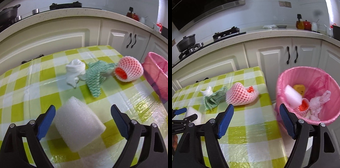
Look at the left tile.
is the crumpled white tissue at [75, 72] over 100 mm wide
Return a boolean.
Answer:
false
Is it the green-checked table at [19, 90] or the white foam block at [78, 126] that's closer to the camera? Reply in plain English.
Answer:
The white foam block, by the look of it.
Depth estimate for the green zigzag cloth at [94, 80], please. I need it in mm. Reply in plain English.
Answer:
Its depth is about 169 mm.
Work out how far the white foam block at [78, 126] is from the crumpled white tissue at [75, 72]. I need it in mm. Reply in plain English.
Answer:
Roughly 125 mm in a straight line.
